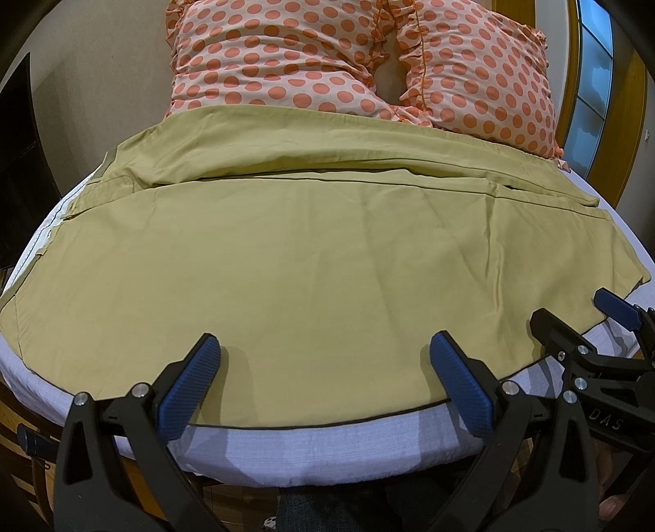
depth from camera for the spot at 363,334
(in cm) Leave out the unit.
12.9
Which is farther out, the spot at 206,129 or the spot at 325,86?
spot at 325,86
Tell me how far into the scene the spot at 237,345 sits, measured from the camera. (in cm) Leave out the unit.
12.2
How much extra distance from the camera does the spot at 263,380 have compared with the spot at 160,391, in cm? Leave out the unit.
4.6
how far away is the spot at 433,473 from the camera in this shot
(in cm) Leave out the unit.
8.0
